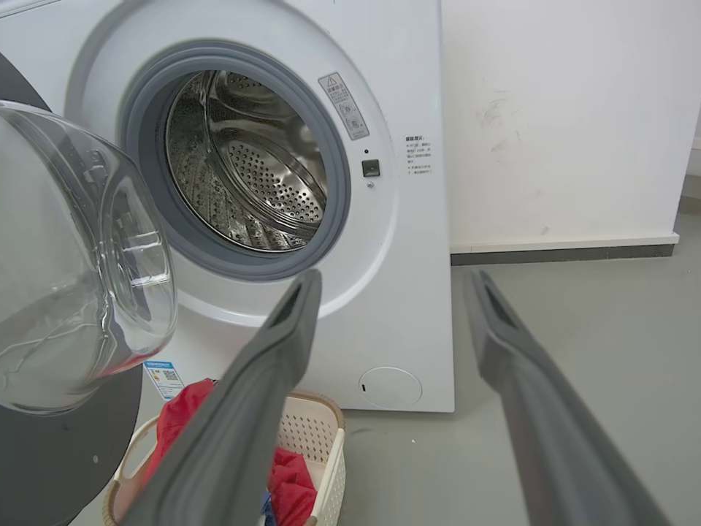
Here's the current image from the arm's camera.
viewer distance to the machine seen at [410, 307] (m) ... 0.55
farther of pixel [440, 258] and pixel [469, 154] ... pixel [469, 154]
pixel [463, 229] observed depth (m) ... 1.09
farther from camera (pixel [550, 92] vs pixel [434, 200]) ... pixel [550, 92]
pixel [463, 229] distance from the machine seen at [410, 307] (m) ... 0.62
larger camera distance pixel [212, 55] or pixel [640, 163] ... pixel [640, 163]
